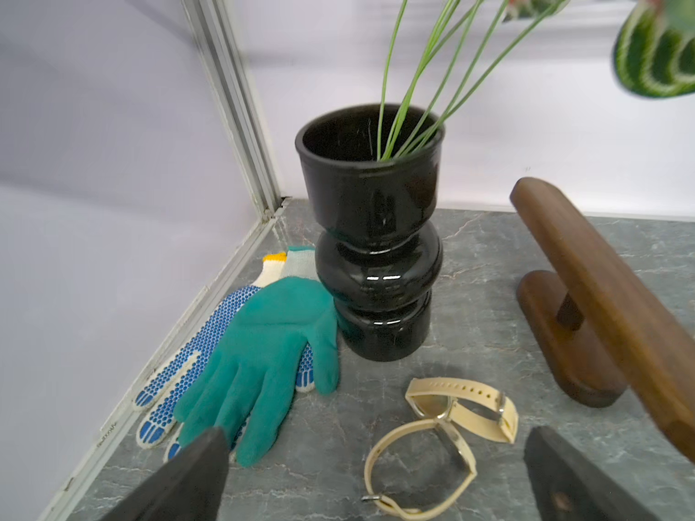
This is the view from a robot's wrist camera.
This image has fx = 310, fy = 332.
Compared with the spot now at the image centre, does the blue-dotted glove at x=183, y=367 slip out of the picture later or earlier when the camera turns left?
later
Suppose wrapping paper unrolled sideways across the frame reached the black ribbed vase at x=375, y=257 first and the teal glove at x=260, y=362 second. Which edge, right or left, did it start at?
right
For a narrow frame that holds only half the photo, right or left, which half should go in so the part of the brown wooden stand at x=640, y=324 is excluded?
left
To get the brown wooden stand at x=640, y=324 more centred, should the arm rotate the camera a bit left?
no
